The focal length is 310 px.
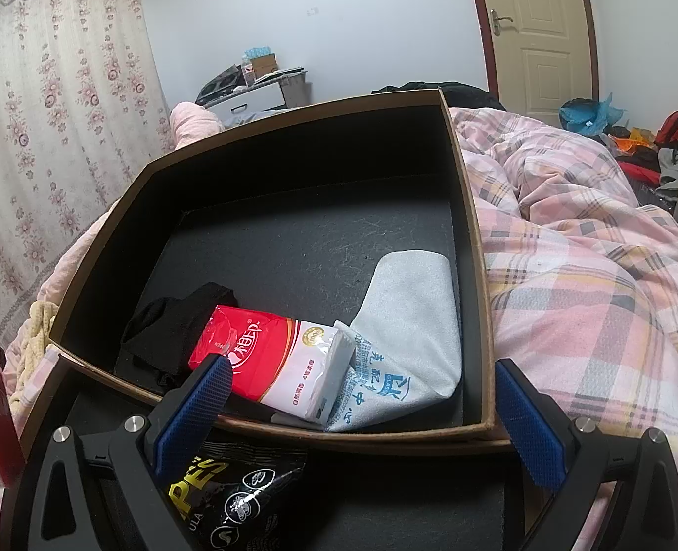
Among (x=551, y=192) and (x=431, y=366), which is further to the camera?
(x=551, y=192)

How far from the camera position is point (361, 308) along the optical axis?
210 mm

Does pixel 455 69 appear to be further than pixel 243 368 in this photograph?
Yes

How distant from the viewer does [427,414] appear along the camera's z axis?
6.20 inches

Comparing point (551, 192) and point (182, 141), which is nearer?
point (551, 192)

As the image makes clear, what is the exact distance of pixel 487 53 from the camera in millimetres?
1548

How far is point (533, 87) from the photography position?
5.283 feet

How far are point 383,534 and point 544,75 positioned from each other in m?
2.610

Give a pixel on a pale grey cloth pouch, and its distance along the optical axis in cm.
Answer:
(410, 323), 18.8 cm

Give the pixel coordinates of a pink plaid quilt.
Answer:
(608,294)

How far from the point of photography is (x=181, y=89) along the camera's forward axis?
1.945 meters

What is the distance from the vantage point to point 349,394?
0.524ft

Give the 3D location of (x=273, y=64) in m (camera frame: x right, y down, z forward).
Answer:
(-0.486, -1.488, 1.767)

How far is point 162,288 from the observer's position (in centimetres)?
28.7

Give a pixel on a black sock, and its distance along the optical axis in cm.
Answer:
(172, 328), 22.7 cm

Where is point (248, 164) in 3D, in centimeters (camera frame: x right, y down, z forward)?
(-9.3, -11.2, 29.1)

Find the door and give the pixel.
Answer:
[543, 28]

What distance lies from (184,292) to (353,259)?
16.7 cm

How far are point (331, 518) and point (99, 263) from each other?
11.72 inches

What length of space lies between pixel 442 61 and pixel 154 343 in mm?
2291

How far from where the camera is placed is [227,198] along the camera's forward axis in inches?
13.11
